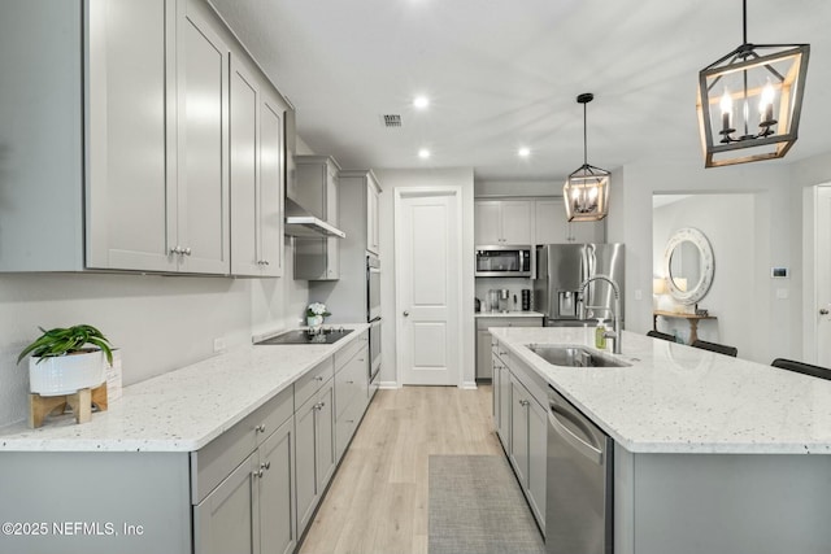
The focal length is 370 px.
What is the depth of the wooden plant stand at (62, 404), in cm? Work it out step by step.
Edge pixels: (29, 412), (108, 401)
Actual size ≈ 23.2 cm
Size in pixels = √((108 − 29)² + (412 − 401)²) = 80 px
Distance from the camera = focal length × actual size ÷ size in pixels = 370 × 23.2 ÷ 80 = 107.3 cm
